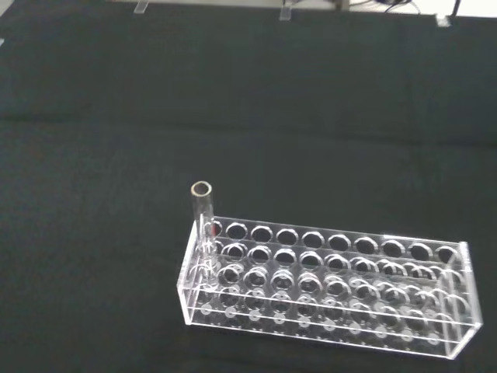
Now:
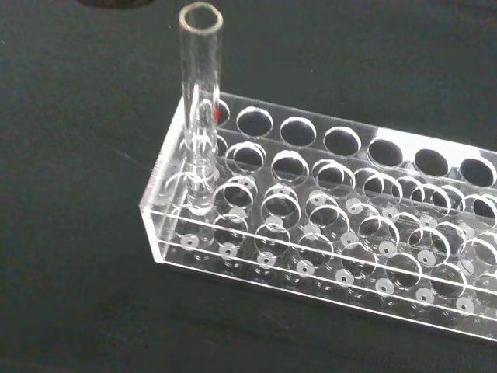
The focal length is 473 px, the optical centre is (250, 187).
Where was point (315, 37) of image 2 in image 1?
[276, 170]
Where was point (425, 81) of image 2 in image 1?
[350, 190]
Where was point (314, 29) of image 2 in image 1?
[275, 165]
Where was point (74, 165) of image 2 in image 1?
[131, 270]
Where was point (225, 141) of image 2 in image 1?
[221, 244]
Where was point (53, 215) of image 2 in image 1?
[121, 302]
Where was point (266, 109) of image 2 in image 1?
[243, 223]
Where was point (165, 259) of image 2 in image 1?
[192, 321]
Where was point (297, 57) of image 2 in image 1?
[265, 185]
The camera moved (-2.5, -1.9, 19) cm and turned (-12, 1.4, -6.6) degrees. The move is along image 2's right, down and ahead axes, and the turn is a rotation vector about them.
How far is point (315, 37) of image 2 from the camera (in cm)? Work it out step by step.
Same point in image 1: (276, 170)
Lens distortion: small
With the camera's turn undone = (276, 170) rotated by (12, -1.4, 6.6) degrees = (273, 71)
Shift in x = 273 − 315 = -42 px
Pixels from centre = 273 − 250 = 23 px
Depth = (focal length × move right − pixels from centre × move ahead) / shift = (473 × (-2.5) − 23 × 19) / (-42) = (-1182.5 − 437) / (-42) = -1619.5 / (-42) = 38.6 cm
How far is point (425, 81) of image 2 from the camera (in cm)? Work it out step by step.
Same point in image 1: (350, 190)
Lens distortion: small
With the camera's turn undone = (350, 190) rotated by (12, -1.4, 6.6) degrees = (344, 101)
Shift in x = 344 − 425 = -81 px
Pixels from centre = 344 − 250 = 94 px
Depth = (focal length × move right − pixels from centre × move ahead) / shift = (473 × (-2.5) − 94 × 19) / (-81) = (-1182.5 − 1786) / (-81) = -2968.5 / (-81) = 36.6 cm
